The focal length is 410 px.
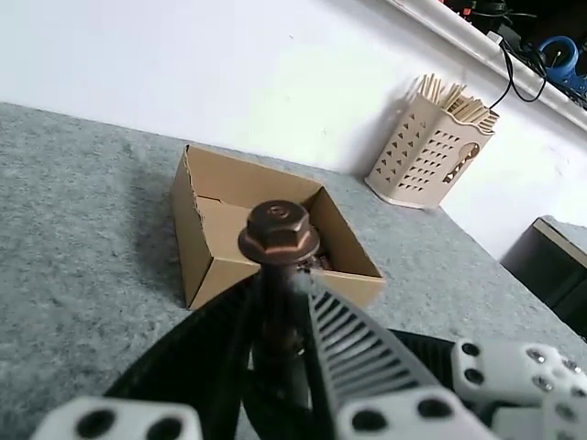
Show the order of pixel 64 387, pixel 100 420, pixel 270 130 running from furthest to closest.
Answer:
pixel 270 130, pixel 64 387, pixel 100 420

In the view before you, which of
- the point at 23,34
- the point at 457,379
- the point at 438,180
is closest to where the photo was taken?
the point at 457,379

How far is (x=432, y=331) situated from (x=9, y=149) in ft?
1.36

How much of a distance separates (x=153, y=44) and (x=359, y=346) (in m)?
0.43

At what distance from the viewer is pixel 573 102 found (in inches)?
32.56

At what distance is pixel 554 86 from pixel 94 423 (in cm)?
95.6

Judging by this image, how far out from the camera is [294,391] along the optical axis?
0.13 metres

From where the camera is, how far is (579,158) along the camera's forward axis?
1.01m

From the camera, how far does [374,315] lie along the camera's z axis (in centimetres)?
38.7

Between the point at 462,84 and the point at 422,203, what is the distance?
0.675 ft

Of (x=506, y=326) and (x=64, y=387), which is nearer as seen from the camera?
(x=64, y=387)

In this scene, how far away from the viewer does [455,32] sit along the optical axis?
59.0 centimetres

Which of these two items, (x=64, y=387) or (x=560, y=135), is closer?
(x=64, y=387)

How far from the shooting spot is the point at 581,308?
1124mm

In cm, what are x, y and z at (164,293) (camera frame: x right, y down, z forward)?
(-9.0, 5.2, 29.2)

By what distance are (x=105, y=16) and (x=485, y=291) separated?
54.5cm

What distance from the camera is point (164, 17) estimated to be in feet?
1.38

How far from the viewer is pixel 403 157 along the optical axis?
2.129ft

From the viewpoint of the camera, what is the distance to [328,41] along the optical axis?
52.7 cm

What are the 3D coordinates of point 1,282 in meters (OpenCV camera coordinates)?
(-0.171, 0.037, 0.242)

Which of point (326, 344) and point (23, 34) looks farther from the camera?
point (23, 34)

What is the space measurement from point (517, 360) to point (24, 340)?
232 mm

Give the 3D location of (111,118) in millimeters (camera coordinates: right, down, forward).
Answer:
(-200, -112, 458)
